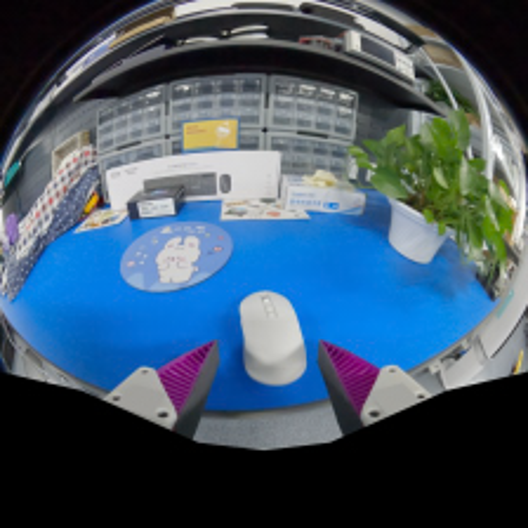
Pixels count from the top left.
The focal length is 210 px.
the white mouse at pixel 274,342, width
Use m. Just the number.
0.054
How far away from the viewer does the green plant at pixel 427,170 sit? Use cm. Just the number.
27.2
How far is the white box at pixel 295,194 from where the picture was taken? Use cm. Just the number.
48.0
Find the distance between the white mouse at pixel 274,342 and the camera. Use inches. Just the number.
7.5
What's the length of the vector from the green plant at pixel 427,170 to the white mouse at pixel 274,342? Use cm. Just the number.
41.3
